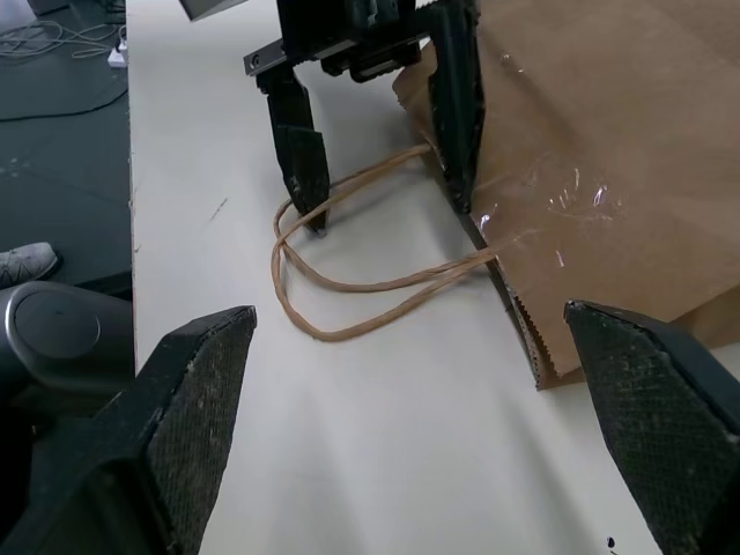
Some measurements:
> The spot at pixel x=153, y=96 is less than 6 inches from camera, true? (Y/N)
N
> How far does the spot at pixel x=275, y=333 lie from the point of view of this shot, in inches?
about 7.6 inches
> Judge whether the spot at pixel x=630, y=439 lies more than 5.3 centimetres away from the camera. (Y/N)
Y
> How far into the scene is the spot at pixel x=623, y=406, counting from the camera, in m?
about 0.081 metres
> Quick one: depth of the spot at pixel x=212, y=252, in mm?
about 217 millimetres
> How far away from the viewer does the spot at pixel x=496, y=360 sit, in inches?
about 7.3 inches
